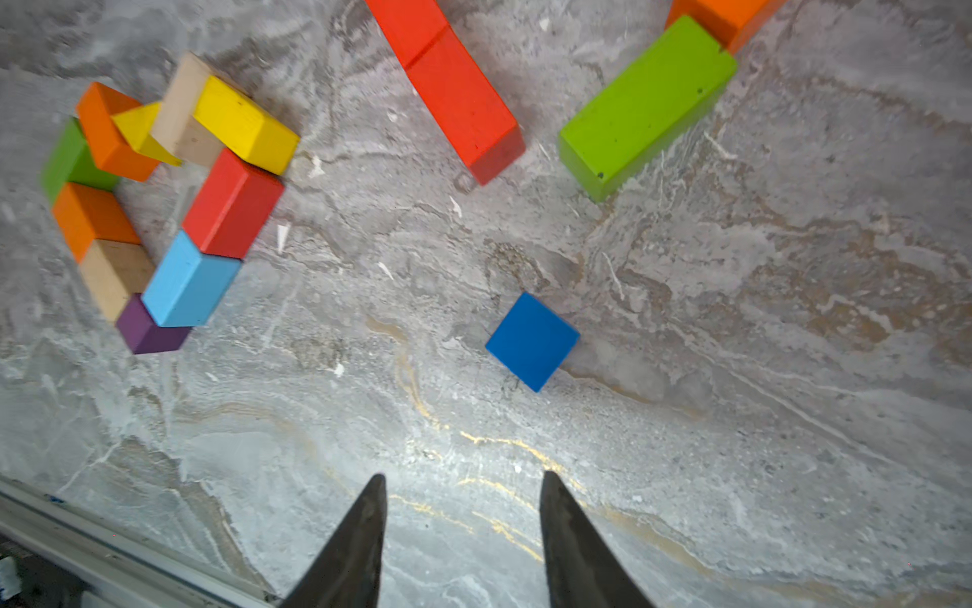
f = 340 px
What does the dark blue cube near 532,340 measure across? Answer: 3.0 centimeters, roughly.
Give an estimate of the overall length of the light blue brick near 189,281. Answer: Somewhere around 5.7 centimeters.
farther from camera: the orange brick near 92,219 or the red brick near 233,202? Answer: Looks like the orange brick.
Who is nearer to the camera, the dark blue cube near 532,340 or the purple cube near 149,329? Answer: The dark blue cube is the nearer one.
